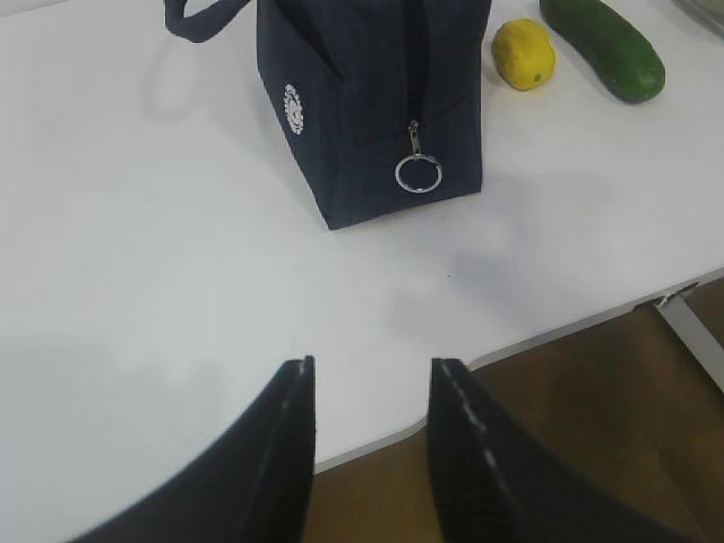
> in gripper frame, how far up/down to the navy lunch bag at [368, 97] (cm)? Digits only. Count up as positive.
3.6
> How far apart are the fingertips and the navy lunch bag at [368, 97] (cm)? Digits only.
28.2
